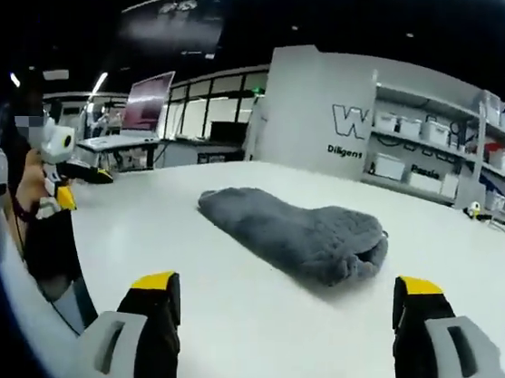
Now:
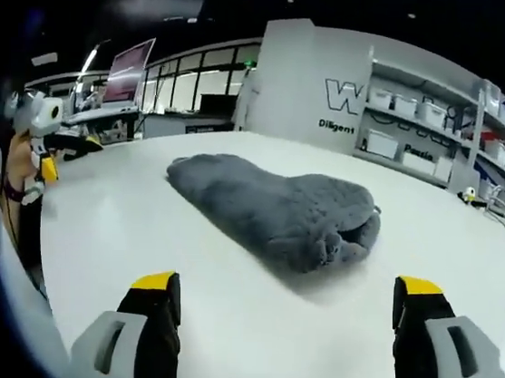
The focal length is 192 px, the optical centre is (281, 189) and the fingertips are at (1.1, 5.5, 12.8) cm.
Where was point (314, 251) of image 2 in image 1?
[339, 269]
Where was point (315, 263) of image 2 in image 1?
[340, 277]
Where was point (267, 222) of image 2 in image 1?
[298, 249]
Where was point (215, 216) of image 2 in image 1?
[251, 244]
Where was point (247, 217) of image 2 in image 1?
[281, 245]
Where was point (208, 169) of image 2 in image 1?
[238, 203]
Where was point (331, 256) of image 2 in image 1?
[350, 272]
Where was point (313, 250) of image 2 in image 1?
[338, 269]
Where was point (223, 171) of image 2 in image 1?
[251, 205]
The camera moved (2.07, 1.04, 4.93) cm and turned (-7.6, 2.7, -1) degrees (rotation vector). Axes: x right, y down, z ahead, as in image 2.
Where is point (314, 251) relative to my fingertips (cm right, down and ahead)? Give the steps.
Match in image 1: (339, 269)
Lens distortion: too large to triangulate
Depth ≈ 14.4 cm
Right of the camera ≈ 2.6 cm
Down from the camera ≈ 4.8 cm
Offset = (right, down, depth) - fingertips = (2.6, 4.8, 14.4) - (1.1, 5.5, 12.8) = (1.5, -0.7, 1.6) cm
If I closed now, would that point be between the fingertips? no
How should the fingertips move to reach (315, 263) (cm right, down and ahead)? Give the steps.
Match in image 1: (340, 277)
Lens distortion: too large to triangulate
Depth ≈ 14.2 cm
Right of the camera ≈ 2.6 cm
Down from the camera ≈ 5.8 cm
Offset = (right, down, depth) - fingertips = (2.6, 5.8, 14.2) - (1.1, 5.5, 12.8) = (1.5, 0.3, 1.4) cm
If I closed now, would that point be between the fingertips? maybe
